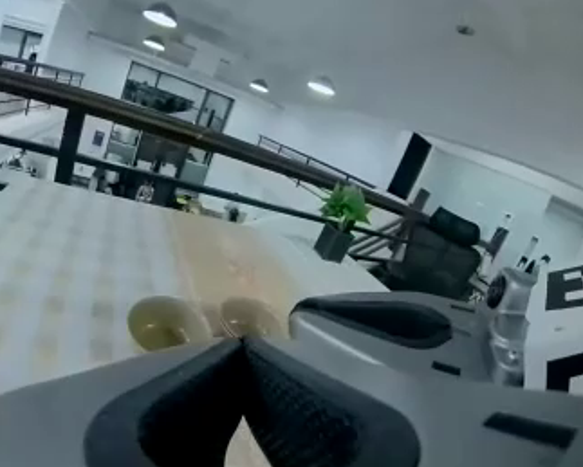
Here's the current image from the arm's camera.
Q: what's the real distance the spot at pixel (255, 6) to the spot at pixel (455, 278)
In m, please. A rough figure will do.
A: 4.4 m
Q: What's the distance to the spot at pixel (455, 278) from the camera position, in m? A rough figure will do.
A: 1.8 m
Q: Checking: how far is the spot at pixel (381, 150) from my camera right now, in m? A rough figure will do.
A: 5.2 m
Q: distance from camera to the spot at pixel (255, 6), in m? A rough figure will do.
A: 3.4 m
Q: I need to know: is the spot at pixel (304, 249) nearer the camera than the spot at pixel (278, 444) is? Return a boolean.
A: false
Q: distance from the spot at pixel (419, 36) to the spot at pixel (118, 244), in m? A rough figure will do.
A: 3.9 m
